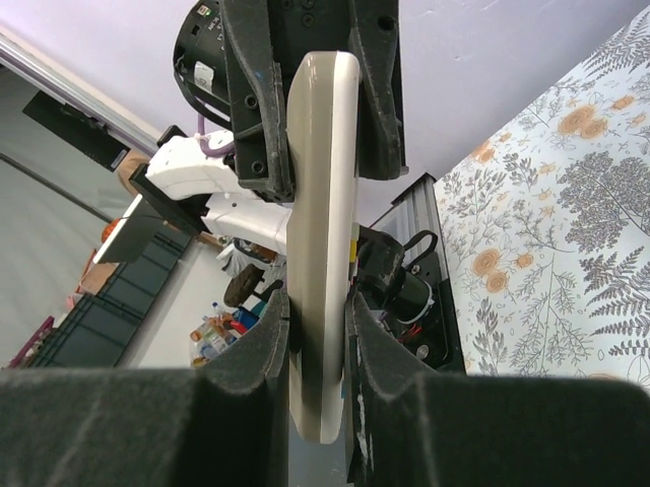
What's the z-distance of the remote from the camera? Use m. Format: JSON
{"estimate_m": 0.111}
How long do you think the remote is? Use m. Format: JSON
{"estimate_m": 0.119}
